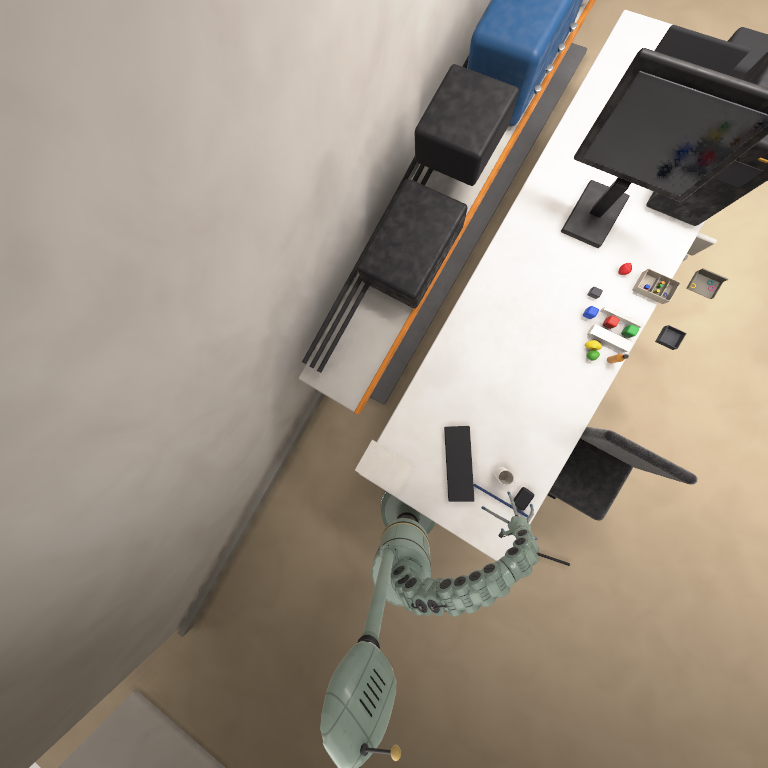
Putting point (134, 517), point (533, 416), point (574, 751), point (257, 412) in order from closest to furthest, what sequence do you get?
point (134, 517), point (533, 416), point (257, 412), point (574, 751)

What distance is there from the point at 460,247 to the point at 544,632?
3.218m

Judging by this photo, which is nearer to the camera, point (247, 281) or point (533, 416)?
point (247, 281)

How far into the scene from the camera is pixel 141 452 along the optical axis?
117.4cm

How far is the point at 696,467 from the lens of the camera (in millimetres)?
2236

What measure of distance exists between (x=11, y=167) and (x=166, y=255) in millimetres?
331

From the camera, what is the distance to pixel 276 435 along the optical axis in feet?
7.653

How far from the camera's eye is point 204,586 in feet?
8.392

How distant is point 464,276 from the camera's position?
2.561 m

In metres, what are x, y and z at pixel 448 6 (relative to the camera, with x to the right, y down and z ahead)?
(0.327, -1.916, 1.476)

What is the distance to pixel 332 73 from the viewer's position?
106.4cm

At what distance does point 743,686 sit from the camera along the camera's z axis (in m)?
2.107

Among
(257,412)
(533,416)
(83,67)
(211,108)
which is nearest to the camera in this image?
(83,67)

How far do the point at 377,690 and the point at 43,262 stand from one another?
4.137ft

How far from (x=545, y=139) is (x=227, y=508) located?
159.65 inches

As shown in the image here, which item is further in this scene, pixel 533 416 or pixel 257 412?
pixel 257 412

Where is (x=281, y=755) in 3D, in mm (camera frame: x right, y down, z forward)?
(-880, 3189, 2495)

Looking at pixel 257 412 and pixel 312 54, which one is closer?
pixel 312 54

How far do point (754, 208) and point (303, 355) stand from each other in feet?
12.147

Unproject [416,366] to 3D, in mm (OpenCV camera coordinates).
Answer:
(287, -154, 2564)

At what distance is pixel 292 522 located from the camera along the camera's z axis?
261.6cm

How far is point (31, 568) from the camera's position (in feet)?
3.284

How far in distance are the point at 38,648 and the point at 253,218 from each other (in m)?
1.980
